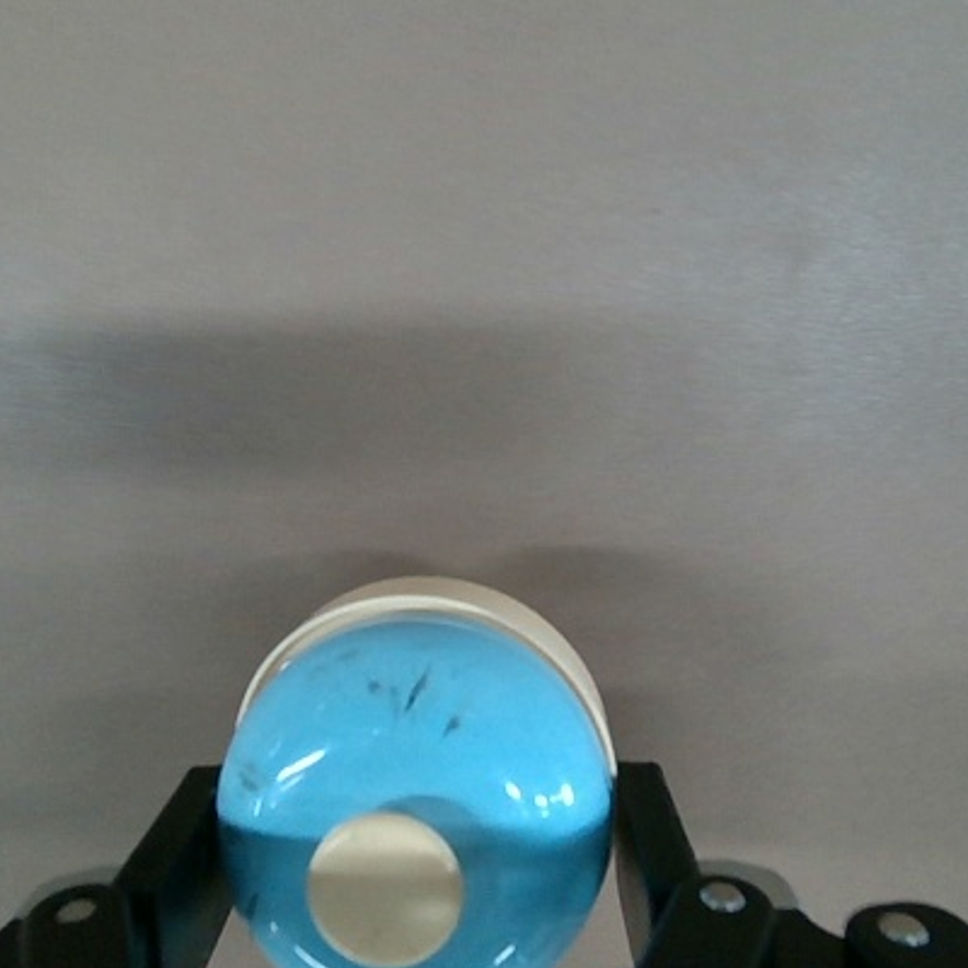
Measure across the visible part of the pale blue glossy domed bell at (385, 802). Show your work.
Actual size ≈ 5.5 cm
Opposite edges: (219, 802), (611, 802)
Apparent size = 611 - 219 = 392 px
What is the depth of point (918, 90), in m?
0.175
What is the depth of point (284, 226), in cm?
18.6
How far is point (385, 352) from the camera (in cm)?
18.7
